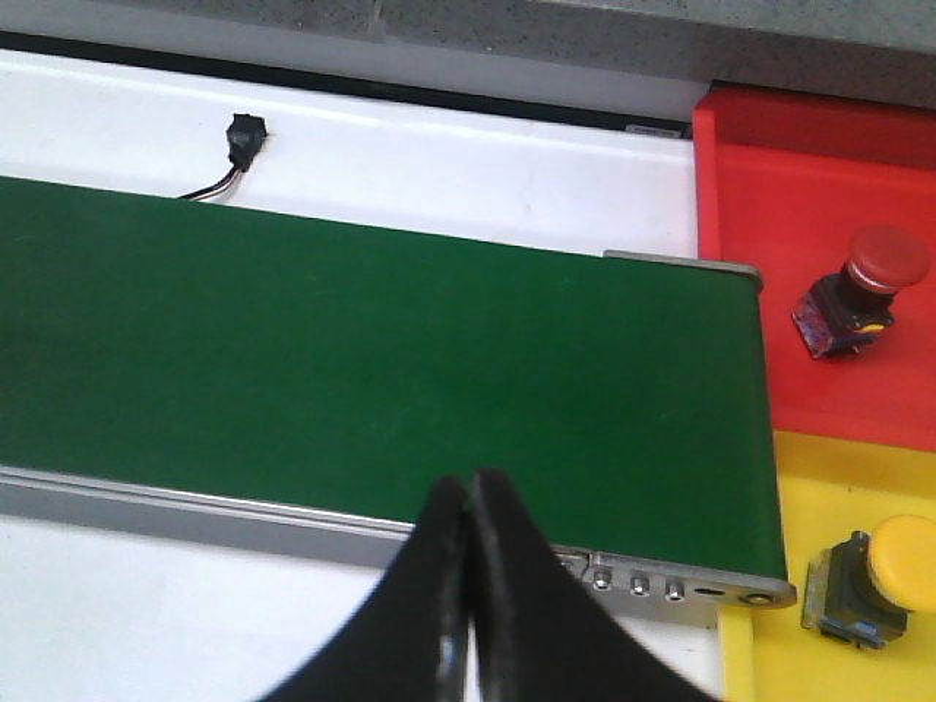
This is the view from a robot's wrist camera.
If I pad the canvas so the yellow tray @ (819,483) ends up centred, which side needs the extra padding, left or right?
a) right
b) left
a
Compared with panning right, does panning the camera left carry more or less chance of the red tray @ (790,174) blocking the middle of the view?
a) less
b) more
a
